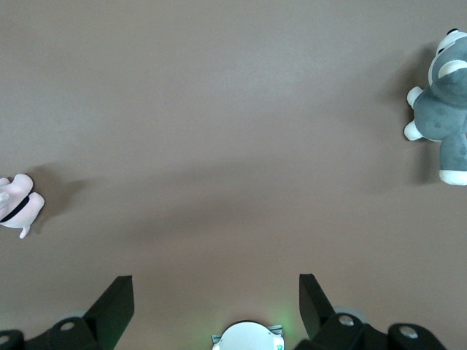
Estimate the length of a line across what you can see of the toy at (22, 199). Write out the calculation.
True span ~ 15.3 cm
Endpoints: (22, 174), (22, 238)
Span in the image = 238 - 174 = 64 px
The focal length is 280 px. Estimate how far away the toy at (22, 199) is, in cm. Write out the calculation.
Depth = focal length * true span / span in the image = 280 * 15.3 / 64 = 66.9 cm
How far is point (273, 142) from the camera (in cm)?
62.4
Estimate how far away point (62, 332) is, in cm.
10.0
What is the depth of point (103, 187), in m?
0.659
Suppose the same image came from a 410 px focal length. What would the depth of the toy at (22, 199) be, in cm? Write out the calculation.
Depth = focal length * true span / span in the image = 410 * 15.3 / 64 = 98.0 cm
